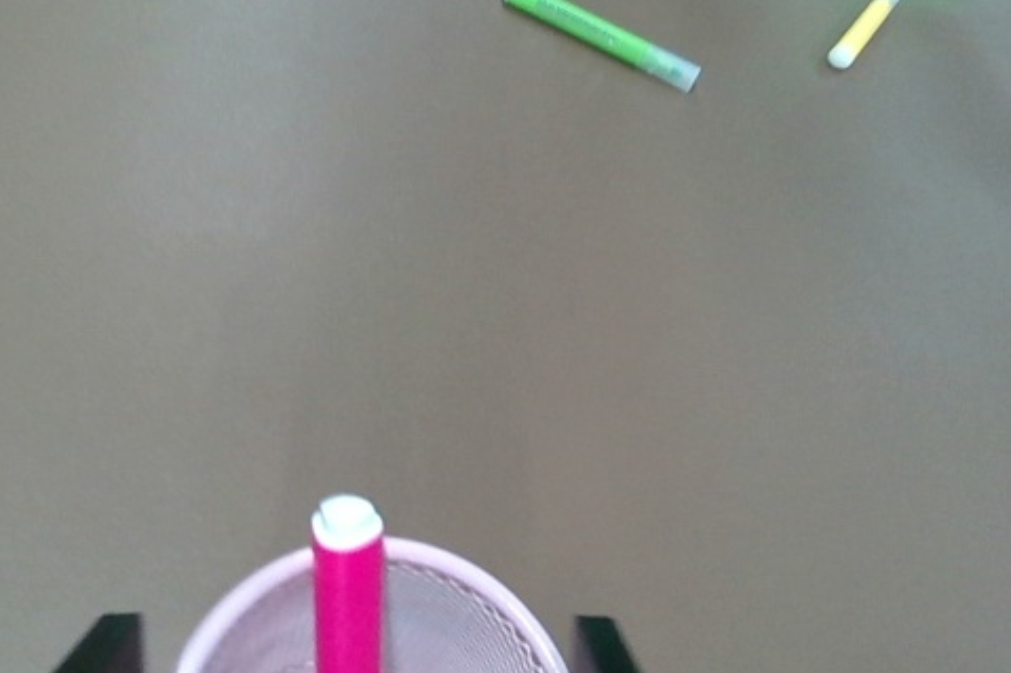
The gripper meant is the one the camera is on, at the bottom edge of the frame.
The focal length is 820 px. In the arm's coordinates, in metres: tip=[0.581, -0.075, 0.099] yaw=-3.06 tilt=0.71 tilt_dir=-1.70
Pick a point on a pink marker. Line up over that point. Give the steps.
Pink marker: pixel (347, 524)
Going straight down, the gripper lands at: (348, 667)
Gap right in the image ≈ -0.003 m
Gap up in the image ≈ 0.024 m
Image right, in the arm's axes = (cos(yaw), sin(yaw)) = (cos(-3.06), sin(-3.06)) = (-0.997, -0.082)
Image up, in the arm's axes = (-sin(yaw), cos(yaw)) = (0.082, -0.997)
Move = gap right × image right + gap up × image up = -0.003 × (-0.997, -0.082) + 0.024 × (0.082, -0.997) = (0.005, -0.024) m
Target = tip + move = (0.581, -0.075) + (0.005, -0.024) = (0.586, -0.099) m
Distance to move = √(0.005² + (-0.024)²) = 0.025 m
Lined up to begin with (within 0.02 m)? 0.025 ≥ 0.02, so no
